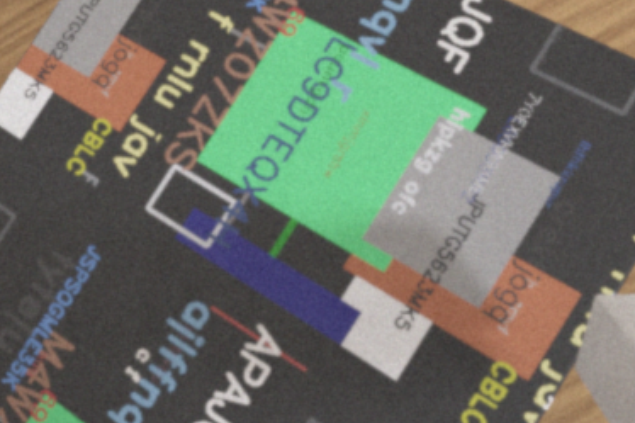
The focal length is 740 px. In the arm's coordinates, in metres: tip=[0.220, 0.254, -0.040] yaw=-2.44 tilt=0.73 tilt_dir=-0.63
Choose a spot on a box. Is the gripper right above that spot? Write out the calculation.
Box: pixel (279, 253)
Where the gripper would land if it went straight down: (261, 342)
Offset right in the image ≈ 0.004 m
Offset up in the image ≈ 0.017 m
Image right, in the arm's axes = (cos(yaw), sin(yaw)) = (cos(-2.44), sin(-2.44)) = (-0.764, -0.645)
Image up, in the arm's axes = (-sin(yaw), cos(yaw)) = (0.645, -0.764)
Move = offset right × image right + offset up × image up = 0.004 × (-0.764, -0.645) + 0.017 × (0.645, -0.764) = (0.008, -0.016) m
New position = tip + move = (0.220, 0.254) + (0.008, -0.016) = (0.228, 0.238) m
Length of the move = √(0.008² + (-0.016)²) = 0.018 m
Lined up (within 0.02 m)? 0.018 < 0.02, so yes
